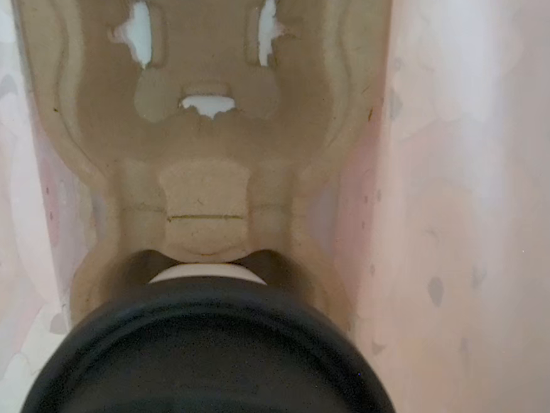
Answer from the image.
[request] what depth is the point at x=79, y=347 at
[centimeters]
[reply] 8
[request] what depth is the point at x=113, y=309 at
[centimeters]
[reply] 8
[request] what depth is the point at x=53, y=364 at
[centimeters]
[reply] 8
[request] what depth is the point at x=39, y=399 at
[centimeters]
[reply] 8
